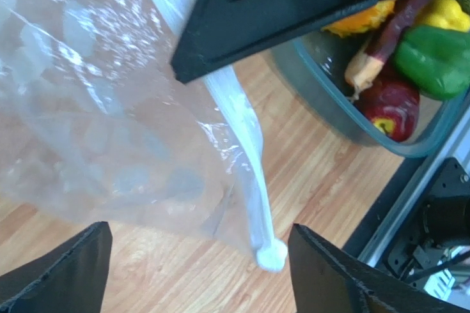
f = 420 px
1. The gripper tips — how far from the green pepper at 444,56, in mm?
410
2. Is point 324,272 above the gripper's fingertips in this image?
no
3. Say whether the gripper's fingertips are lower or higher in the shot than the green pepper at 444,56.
lower
